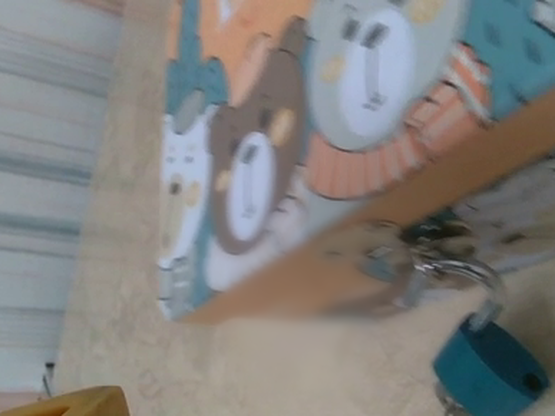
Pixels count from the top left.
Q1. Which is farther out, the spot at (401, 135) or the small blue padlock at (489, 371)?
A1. the small blue padlock at (489, 371)

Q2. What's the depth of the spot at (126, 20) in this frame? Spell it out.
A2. sixty-seven centimetres

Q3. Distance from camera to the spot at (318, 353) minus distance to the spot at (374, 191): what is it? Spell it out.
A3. fourteen centimetres

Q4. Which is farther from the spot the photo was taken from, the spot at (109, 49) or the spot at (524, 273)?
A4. the spot at (109, 49)

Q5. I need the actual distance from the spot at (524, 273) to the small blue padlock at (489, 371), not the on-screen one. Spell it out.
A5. three centimetres

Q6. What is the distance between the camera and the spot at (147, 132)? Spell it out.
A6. fifty-one centimetres

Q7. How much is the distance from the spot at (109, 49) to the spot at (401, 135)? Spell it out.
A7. seventy-three centimetres

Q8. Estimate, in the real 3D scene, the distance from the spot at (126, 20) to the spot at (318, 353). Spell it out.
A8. fifty-five centimetres

